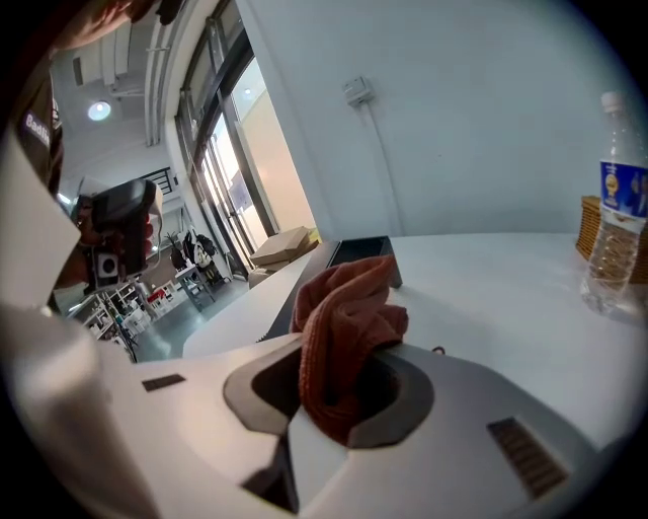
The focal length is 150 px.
How far away from the viewer does the surface at (322, 366) sit, in millimetres? No need to be exact.
72 millimeters

Estimate, in the real 3D scene, the distance from the surface at (460, 248) to the surface at (414, 307). Measure in millimetres. No need to be exact.
195 millimeters

Camera distance of the surface at (304, 160), in millimetres? No need to be exact.
579 millimeters

How far is the surface at (360, 170) from the surface at (345, 361), in millimetres? No need to be exact.
565 millimeters

depth of the surface at (360, 170)
Measure in millimetres. No need to be exact.
490 millimeters

Which is the closer of the two, the surface at (264, 190) or the surface at (460, 248)?
the surface at (460, 248)

Which one is more distant from the lens: the surface at (414, 307) or the surface at (345, 361)?
the surface at (414, 307)

Calculate the distance from the surface at (264, 190) to the surface at (304, 160). Measure in millimetres. No need to be exact.
938 millimeters

